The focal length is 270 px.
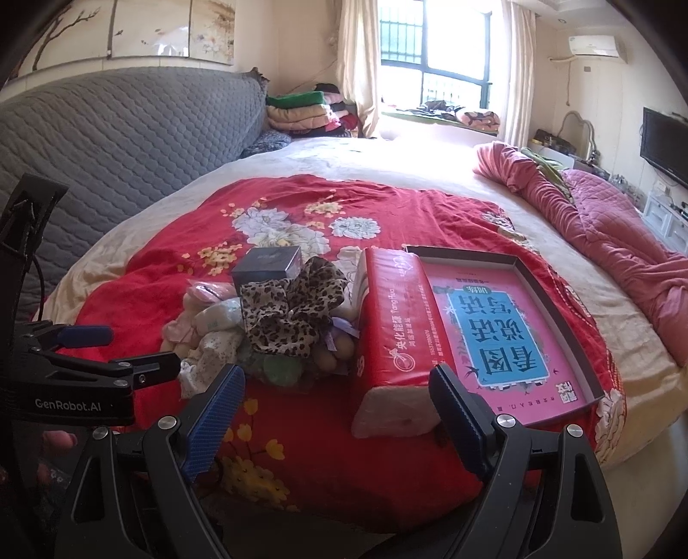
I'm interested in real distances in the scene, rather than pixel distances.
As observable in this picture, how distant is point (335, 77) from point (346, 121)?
0.686m

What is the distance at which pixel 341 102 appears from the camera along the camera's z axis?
2098mm

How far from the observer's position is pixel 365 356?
189 mm

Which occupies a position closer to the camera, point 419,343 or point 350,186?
point 419,343

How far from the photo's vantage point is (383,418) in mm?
188

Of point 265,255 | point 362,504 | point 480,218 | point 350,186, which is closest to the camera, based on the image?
point 362,504

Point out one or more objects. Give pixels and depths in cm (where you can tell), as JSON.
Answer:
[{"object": "pink quilt", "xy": [602, 224]}, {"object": "leopard-print cloth", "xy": [286, 312], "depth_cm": 22.8}, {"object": "TV", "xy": [664, 144]}, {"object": "red tissue pack", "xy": [391, 336], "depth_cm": 19.6}, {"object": "pink-lined tray", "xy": [555, 327], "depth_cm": 29.3}, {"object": "grey quilted headboard", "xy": [129, 142]}]

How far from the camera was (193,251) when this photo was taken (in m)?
0.444

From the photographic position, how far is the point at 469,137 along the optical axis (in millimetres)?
2356

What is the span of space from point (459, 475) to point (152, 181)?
107.0 cm

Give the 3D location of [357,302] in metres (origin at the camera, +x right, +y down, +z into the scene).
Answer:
(0.018, 0.007, 0.251)

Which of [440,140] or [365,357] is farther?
[440,140]

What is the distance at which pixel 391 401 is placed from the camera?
169mm

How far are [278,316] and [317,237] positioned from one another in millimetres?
303

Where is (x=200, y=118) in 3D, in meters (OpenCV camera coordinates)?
(-0.631, -0.803, 0.888)

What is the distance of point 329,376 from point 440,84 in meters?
3.910

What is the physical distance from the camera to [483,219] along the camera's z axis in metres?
0.605

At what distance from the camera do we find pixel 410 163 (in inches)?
41.75
